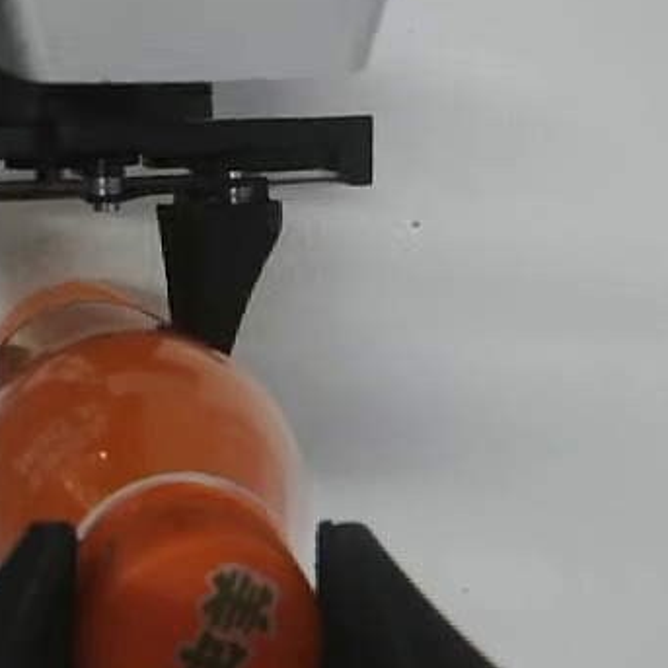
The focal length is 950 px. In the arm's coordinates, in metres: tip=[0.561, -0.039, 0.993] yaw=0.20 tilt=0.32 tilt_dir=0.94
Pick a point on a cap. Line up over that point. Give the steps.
Cap: at (199, 651)
Where the gripper would land: (200, 603)
Gap right in the image ≈ -0.004 m
Gap up in the image ≈ 0.001 m
Image right, in the arm's axes = (cos(yaw), sin(yaw)) = (cos(0.20), sin(0.20)) = (0.980, 0.199)
Image up, in the arm's axes = (-sin(yaw), cos(yaw)) = (-0.199, 0.980)
Move = gap right × image right + gap up × image up = -0.004 × (0.980, 0.199) + 0.001 × (-0.199, 0.980) = (-0.004, 0.000) m
Target = tip + move = (0.561, -0.039) + (-0.004, 0.000) = (0.557, -0.039) m
Distance to move = √((-0.004)² + 0.000²) = 0.004 m
Lined up to begin with (within 0.02 m)? 0.004 < 0.02, so yes
